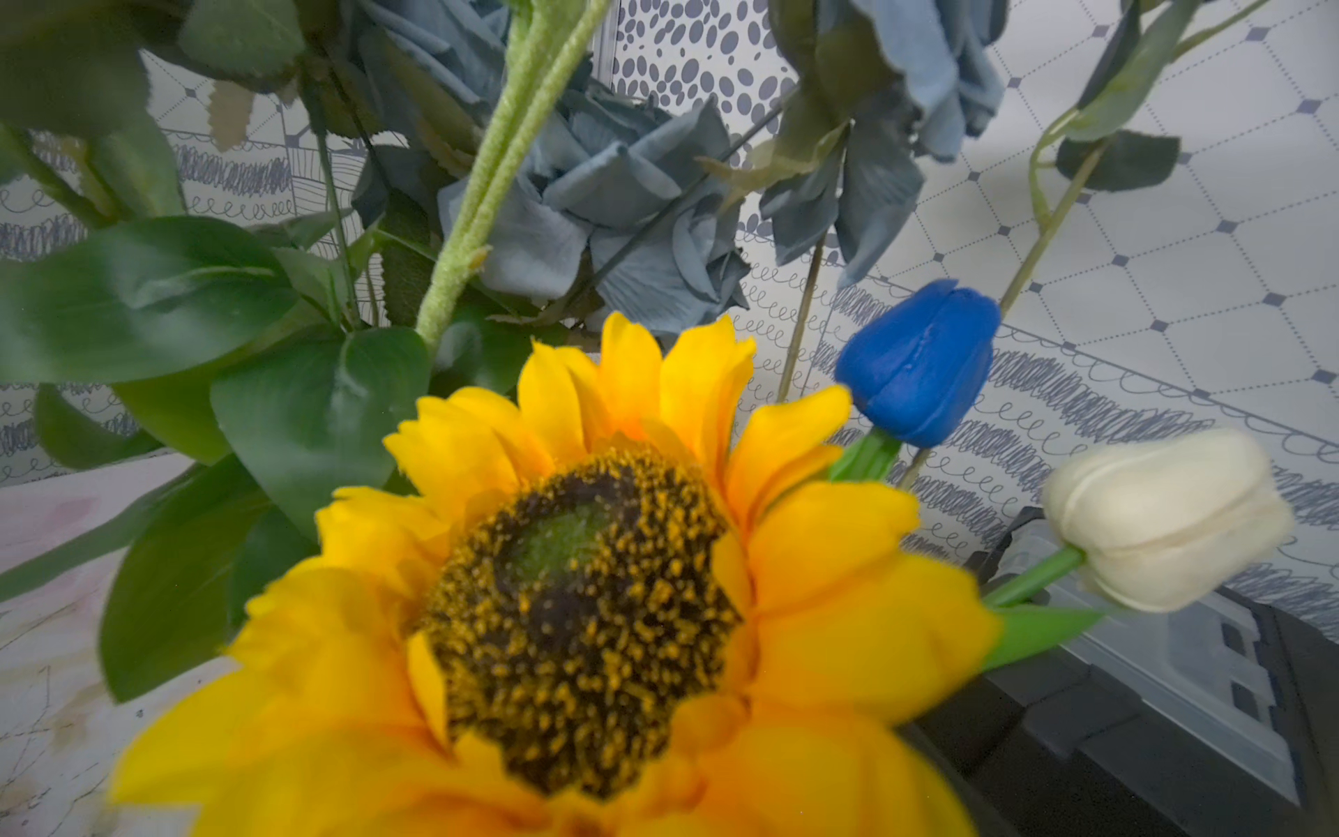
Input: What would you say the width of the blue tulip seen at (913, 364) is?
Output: 32 millimeters
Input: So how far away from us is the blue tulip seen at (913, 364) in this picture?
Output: 119 millimeters
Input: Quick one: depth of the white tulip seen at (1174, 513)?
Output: 101 millimeters
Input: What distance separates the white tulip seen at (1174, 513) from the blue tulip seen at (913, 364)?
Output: 59 millimeters
